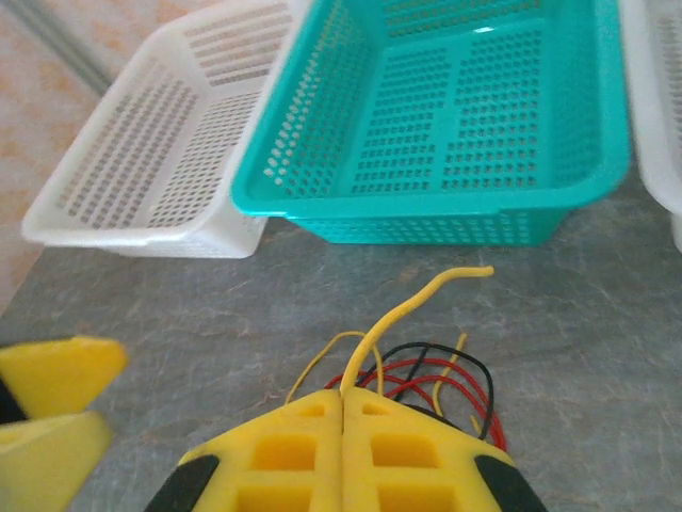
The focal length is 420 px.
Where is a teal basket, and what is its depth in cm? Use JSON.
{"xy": [422, 122], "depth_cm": 42.6}
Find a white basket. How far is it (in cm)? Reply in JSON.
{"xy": [139, 187], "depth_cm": 52.1}
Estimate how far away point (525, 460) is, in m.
0.253
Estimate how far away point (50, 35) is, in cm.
64.8
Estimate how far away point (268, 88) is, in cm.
37.9
